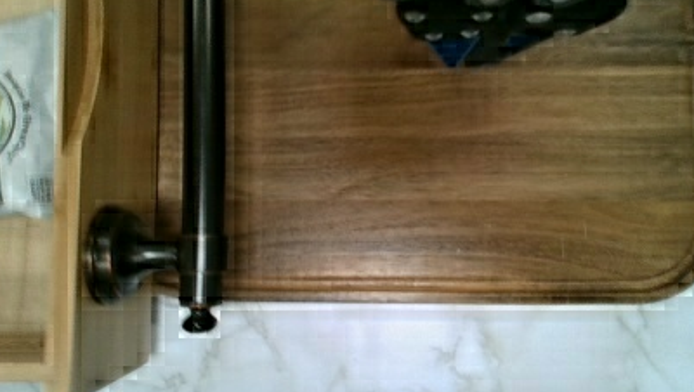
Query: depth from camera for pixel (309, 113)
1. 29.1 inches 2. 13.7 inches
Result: 2
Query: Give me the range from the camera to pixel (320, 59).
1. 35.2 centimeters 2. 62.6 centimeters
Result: 1
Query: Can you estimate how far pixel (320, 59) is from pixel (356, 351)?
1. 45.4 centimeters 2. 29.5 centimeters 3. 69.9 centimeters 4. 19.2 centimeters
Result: 4
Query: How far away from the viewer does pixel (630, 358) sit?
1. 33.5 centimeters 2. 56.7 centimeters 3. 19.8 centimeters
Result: 1
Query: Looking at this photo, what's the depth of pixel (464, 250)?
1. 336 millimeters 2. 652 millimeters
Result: 1
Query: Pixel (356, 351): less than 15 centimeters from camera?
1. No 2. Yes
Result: 1
